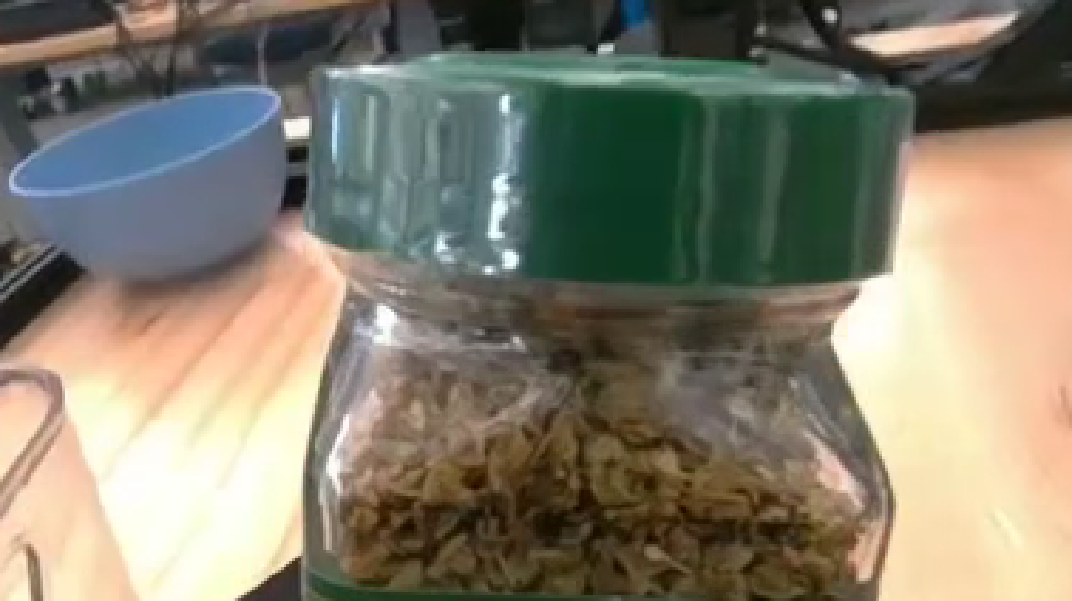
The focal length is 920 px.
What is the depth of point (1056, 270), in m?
0.331
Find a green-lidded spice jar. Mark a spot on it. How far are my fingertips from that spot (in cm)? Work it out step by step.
Where the fingertips would meet: pixel (532, 593), depth: about 11.0 cm
Green-lidded spice jar: pixel (599, 500), depth: about 6.4 cm
Ahead = object depth - fingertip depth = 6.4 - 11.0 = -4.6 cm
Right of the fingertips: about 0.0 cm
Down from the fingertips: about -1.4 cm
Straight-line distance = sqrt(ahead^2 + right^2 + down^2) = sqrt((-4.6)^2 + 0.0^2 + (-1.4)^2) = 4.8 cm
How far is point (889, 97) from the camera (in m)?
0.062
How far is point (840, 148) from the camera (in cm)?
6.0
